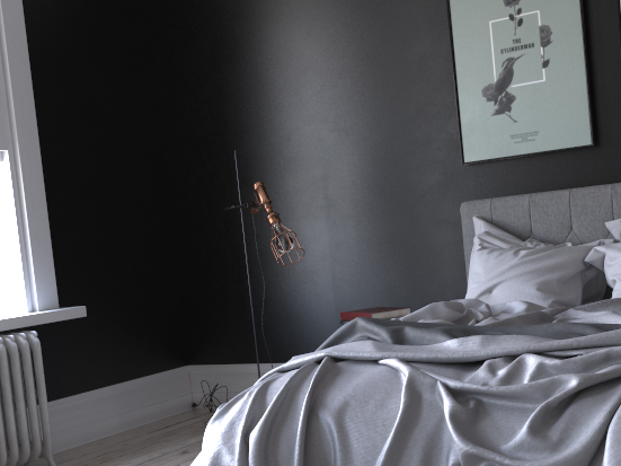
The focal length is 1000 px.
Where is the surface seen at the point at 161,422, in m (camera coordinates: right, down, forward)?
(-1.05, 1.33, 6.91)

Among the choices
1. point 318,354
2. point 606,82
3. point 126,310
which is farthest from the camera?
point 126,310

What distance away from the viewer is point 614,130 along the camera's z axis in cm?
578

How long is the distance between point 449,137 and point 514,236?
0.78 m

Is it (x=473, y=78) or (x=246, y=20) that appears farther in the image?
(x=246, y=20)

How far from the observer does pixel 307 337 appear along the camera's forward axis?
22.6 ft

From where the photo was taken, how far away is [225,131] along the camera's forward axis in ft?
23.4

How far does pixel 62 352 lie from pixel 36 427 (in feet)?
2.72

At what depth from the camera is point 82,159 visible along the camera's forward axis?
6677 mm

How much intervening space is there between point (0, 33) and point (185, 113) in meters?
1.64

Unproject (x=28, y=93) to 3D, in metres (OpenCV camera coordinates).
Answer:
(-1.73, -0.86, 6.13)

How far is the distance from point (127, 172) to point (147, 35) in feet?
3.50

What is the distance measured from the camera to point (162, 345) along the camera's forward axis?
23.6ft

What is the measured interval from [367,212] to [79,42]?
226cm

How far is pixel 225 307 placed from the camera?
721 centimetres

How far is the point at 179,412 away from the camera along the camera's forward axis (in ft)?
23.7

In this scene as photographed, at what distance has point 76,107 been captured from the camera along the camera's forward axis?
6670 mm

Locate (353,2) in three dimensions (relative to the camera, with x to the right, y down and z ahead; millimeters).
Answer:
(267, -1465, 6571)

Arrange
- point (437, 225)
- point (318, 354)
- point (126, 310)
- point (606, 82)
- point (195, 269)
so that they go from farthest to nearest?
point (195, 269), point (126, 310), point (437, 225), point (606, 82), point (318, 354)

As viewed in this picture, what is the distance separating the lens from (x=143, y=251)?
712 centimetres

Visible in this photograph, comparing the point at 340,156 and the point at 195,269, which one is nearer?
the point at 340,156

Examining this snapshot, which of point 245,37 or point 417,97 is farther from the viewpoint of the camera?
point 245,37

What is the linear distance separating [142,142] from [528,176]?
9.11ft
